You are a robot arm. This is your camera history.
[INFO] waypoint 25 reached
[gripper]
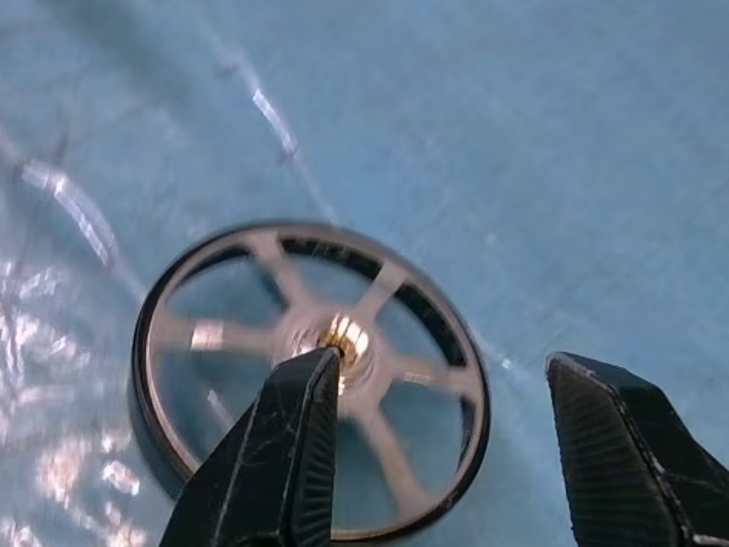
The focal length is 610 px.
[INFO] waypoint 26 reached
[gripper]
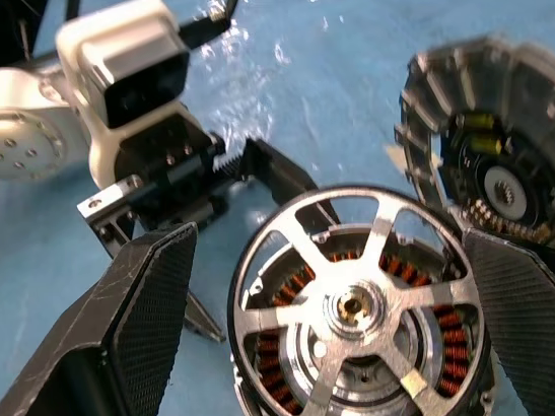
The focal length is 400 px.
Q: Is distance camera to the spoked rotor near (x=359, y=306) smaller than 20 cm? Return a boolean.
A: True
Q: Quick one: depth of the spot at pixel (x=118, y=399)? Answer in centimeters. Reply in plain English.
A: Its depth is about 6.3 cm.
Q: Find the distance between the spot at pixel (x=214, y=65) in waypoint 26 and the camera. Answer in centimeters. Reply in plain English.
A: The spot at pixel (x=214, y=65) in waypoint 26 sits about 33.4 cm away.
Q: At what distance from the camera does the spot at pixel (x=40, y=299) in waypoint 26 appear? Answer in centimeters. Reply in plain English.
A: About 22.0 cm from the camera.
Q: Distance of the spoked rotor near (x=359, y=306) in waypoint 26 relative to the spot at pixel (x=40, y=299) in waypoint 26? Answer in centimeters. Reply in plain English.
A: About 18.4 cm.
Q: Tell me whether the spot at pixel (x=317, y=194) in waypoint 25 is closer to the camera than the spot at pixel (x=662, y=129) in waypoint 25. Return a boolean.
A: True
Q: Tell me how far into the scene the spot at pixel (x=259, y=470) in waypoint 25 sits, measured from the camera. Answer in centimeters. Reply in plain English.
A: Around 6.9 cm.
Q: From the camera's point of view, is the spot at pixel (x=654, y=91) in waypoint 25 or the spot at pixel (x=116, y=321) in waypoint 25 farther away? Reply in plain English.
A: I think the spot at pixel (x=654, y=91) in waypoint 25.
